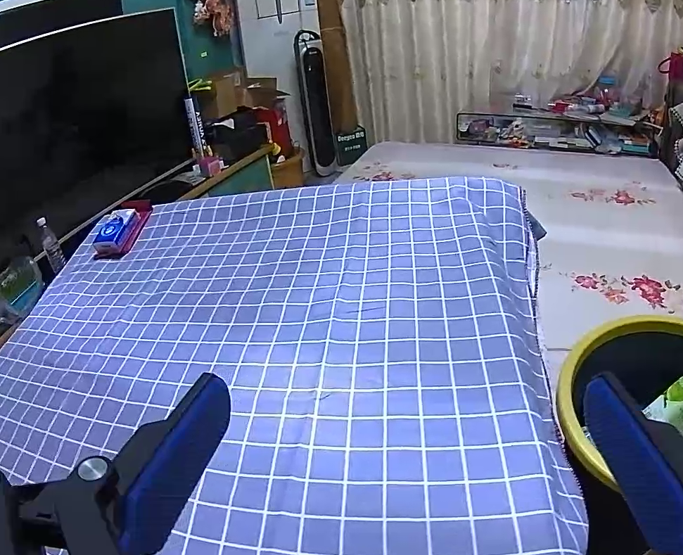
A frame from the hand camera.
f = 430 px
distance from camera to the spot at (48,293)?

approximately 533 mm

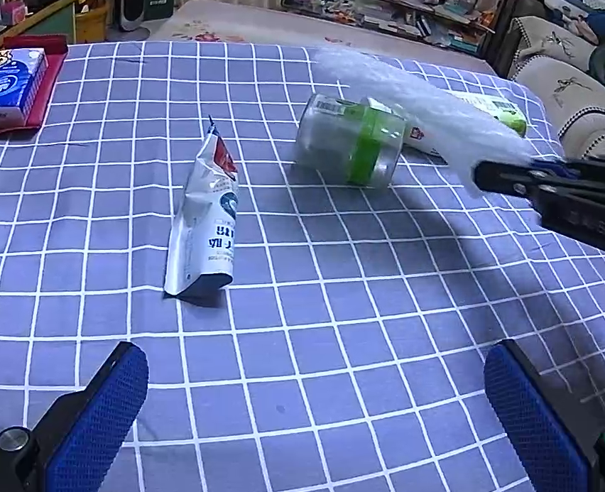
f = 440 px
distance from camera to the spot at (515,293)?

approximately 263 mm

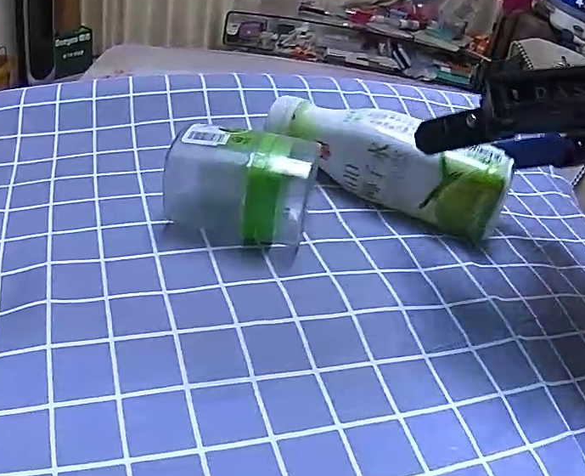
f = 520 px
distance from camera to the spot at (214,46)?

approximately 2627 mm

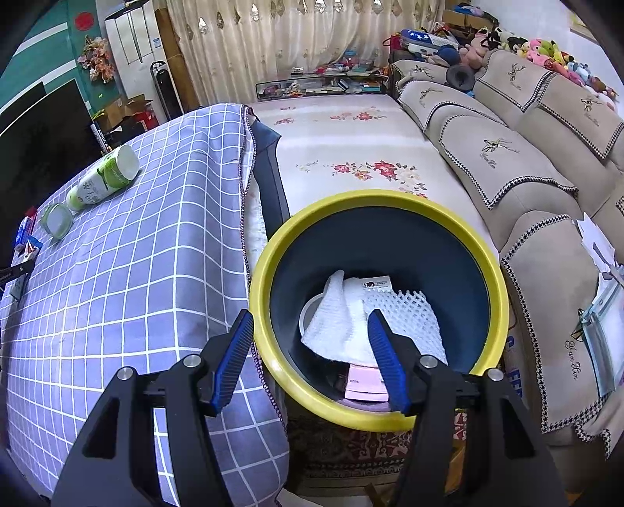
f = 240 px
distance from camera to the spot at (478,103)?

approximately 1043 mm

